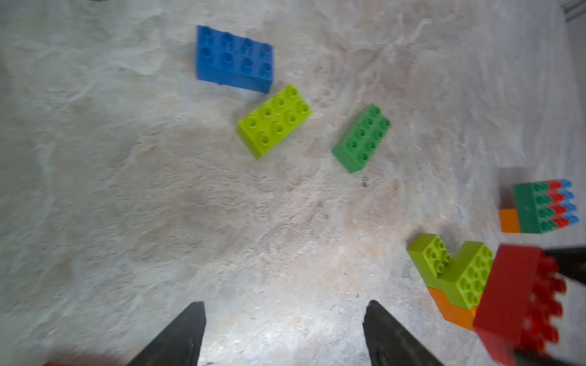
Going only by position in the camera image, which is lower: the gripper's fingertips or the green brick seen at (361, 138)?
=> the gripper's fingertips
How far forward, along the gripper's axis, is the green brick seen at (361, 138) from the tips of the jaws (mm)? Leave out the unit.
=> 137
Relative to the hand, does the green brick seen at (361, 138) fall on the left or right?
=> right
